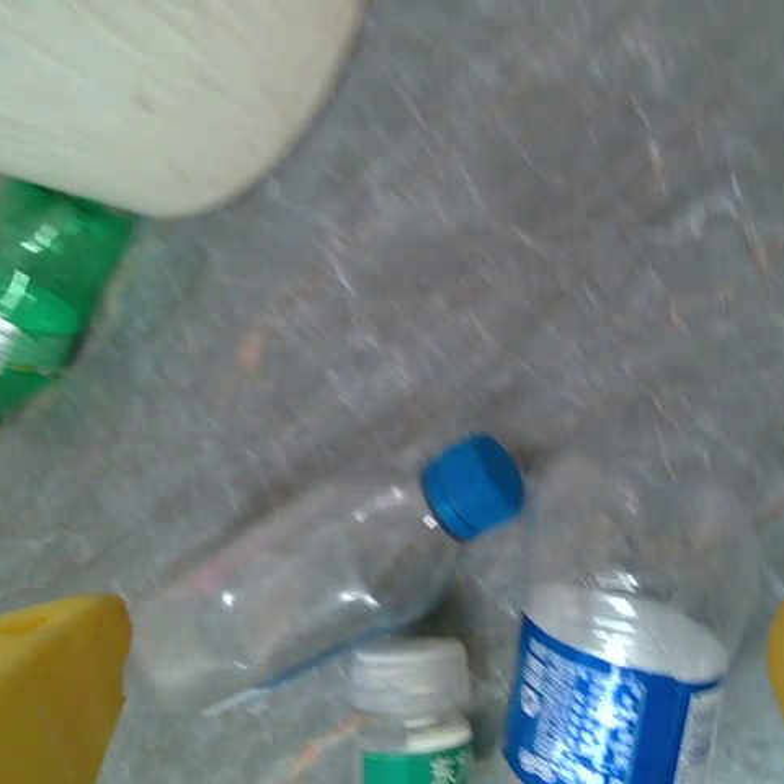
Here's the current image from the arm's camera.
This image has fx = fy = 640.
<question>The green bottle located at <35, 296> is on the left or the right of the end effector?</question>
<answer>Left!</answer>
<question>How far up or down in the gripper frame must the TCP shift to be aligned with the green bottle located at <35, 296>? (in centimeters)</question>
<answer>The up/down offset of the green bottle located at <35, 296> from the tool axis, in the gripper frame, is 2.8 centimeters down.</answer>
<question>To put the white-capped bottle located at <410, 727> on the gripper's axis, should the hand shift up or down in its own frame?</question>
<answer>For pointing at the white-capped bottle located at <410, 727>, the required vertical shift in the tool frame is down.</answer>
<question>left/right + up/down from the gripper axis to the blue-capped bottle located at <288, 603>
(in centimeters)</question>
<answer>To center the blue-capped bottle located at <288, 603> on the tool axis, the gripper moves 5.4 centimeters to the left and 8.5 centimeters down.</answer>
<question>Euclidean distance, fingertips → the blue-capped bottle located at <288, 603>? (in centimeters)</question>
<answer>Around 13.5 centimeters to the blue-capped bottle located at <288, 603>.</answer>
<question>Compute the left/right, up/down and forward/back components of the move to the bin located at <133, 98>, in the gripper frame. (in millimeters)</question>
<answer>The TCP reaches the bin located at <133, 98> after a tool-frame translation of 120 millimeters to the left, 66 millimeters up and 195 millimeters forward.</answer>
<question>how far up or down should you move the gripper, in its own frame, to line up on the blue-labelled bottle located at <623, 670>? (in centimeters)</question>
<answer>In the gripper's frame, the vertical correction needed to align with the blue-labelled bottle located at <623, 670> is 5.9 centimeters down.</answer>
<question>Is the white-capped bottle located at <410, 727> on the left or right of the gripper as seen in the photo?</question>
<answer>The answer is left.</answer>
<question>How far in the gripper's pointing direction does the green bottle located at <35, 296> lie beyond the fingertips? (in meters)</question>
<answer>Roughly 0.244 meters ahead of the tips.</answer>
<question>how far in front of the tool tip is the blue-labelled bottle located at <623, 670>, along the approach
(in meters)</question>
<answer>0.041 meters or so.</answer>
